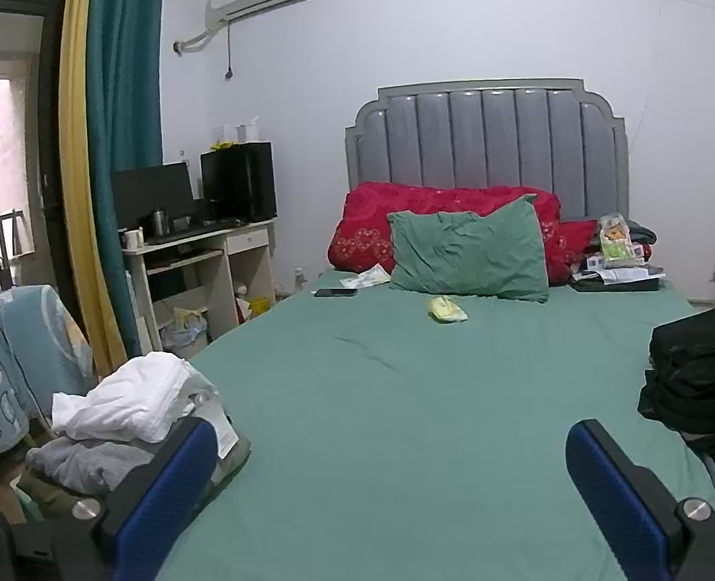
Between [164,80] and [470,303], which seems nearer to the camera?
[470,303]

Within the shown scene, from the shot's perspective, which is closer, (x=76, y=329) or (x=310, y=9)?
(x=76, y=329)

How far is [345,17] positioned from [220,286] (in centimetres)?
185.9

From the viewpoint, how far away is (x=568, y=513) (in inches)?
18.41

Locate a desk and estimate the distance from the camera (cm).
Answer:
(202, 266), 235.7 cm

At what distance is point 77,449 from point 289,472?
1.140 ft

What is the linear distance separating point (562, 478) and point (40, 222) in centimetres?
245.6

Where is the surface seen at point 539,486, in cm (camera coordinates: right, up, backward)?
(27.3, -29.8, -53.2)

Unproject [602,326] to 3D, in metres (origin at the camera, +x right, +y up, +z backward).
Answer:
(0.706, -0.102, -1.043)

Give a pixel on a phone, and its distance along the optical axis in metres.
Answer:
[334, 293], 1.557 metres

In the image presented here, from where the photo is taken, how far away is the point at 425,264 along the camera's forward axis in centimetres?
166.0

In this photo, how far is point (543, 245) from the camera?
1.522 meters

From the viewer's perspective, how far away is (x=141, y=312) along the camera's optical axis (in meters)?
1.941

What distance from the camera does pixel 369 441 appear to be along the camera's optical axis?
0.696m

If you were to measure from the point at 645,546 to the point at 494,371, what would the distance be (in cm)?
86.5

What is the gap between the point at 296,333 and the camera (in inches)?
46.52

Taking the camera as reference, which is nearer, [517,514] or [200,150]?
[517,514]

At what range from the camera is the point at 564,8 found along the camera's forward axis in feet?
5.677

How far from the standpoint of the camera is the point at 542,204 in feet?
5.593
